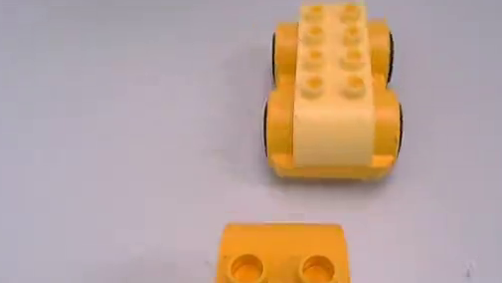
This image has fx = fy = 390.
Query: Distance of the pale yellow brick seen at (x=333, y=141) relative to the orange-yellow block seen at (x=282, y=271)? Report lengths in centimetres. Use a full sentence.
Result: As the crow flies, the orange-yellow block to the pale yellow brick is 7.6 centimeters.
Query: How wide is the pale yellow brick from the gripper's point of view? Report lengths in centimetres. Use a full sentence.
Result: A grasp on the pale yellow brick requires a jaw opening of about 3.0 centimeters.
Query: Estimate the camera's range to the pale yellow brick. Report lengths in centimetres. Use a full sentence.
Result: The pale yellow brick lies at roughly 15.4 centimeters from the camera.
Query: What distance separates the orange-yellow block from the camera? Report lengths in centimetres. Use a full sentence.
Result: The orange-yellow block appears at a camera distance of 9.1 centimeters.
